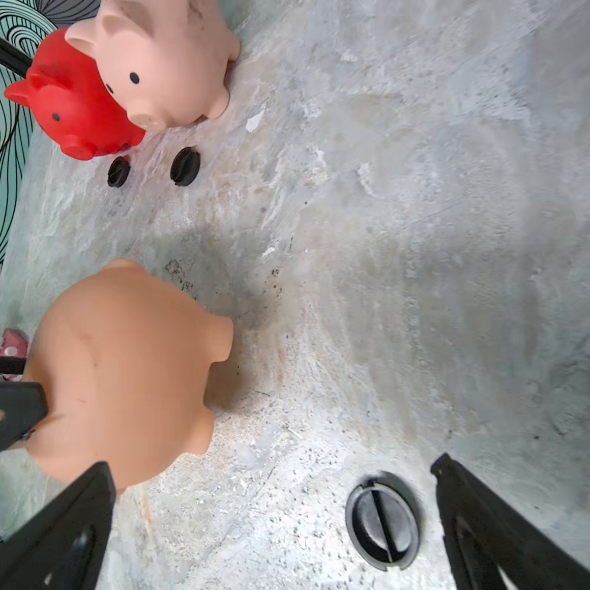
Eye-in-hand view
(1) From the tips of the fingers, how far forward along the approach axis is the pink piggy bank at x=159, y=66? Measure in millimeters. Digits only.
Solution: 227
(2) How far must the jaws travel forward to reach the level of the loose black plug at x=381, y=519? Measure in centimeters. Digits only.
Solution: 3.9
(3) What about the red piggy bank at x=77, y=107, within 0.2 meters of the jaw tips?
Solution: no
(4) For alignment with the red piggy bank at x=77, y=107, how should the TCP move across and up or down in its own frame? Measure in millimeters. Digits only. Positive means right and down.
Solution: [-184, -94]
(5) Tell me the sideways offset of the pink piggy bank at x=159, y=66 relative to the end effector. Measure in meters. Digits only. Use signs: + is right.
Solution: -0.083
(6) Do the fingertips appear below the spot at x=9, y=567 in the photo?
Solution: no
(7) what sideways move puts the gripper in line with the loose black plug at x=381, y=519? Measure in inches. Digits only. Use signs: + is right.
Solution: +2.2
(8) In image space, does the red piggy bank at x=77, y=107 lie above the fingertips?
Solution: yes
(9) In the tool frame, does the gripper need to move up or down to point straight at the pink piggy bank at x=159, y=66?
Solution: up
